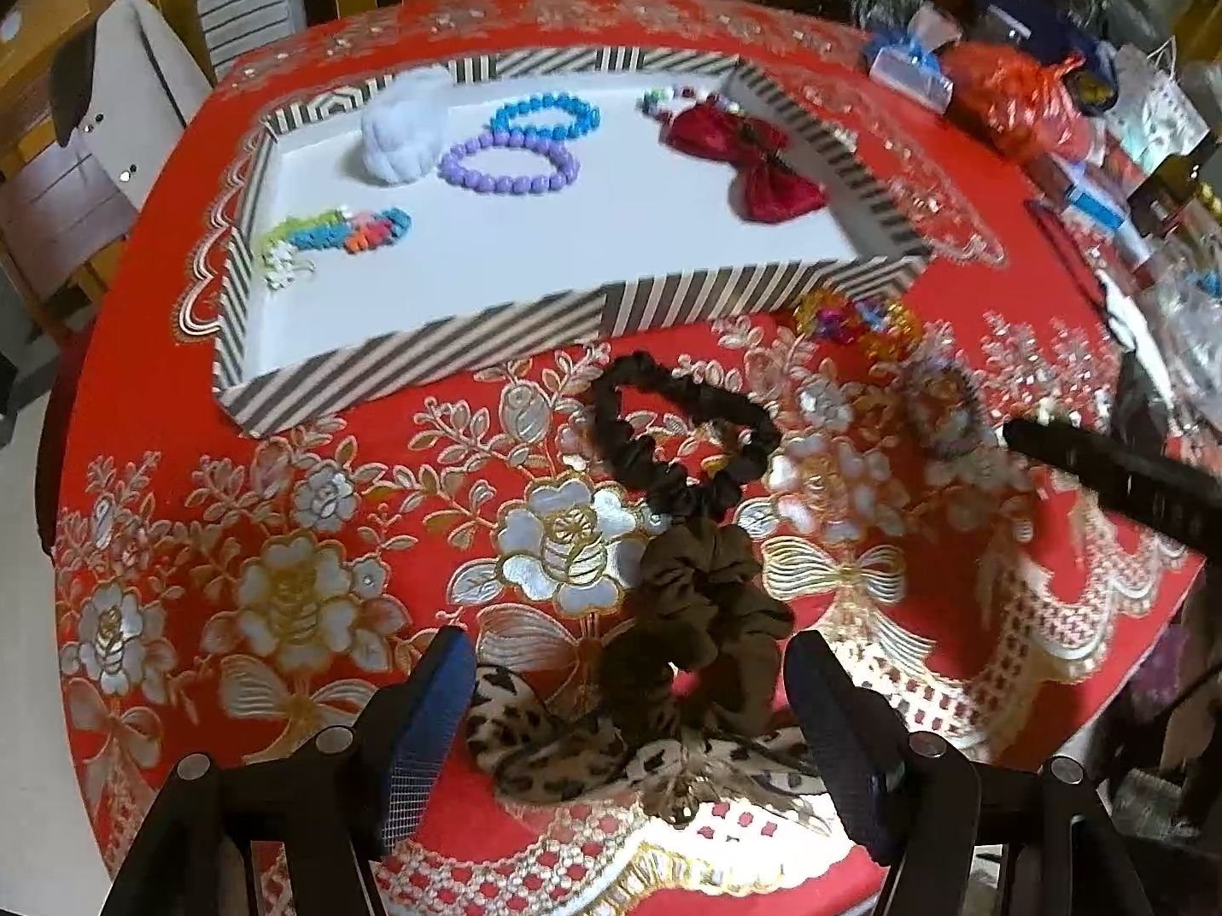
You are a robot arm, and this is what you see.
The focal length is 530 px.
If the black scrunchie at [632, 463] tows the pale fluffy scrunchie at [404, 119] behind it, which way is the pair heading in the image, right or left?
right
Would a hand coming straight in from the right edge of the frame pass the pale fluffy scrunchie at [404, 119]'s horizontal position before reaching the black scrunchie at [632, 463]'s?
no
If you convert top-origin pixel y to y-up coordinates using y' = height - y, which has the smaller y', the brown scrunchie at [698, 609] or the pale fluffy scrunchie at [404, 119]?
the brown scrunchie
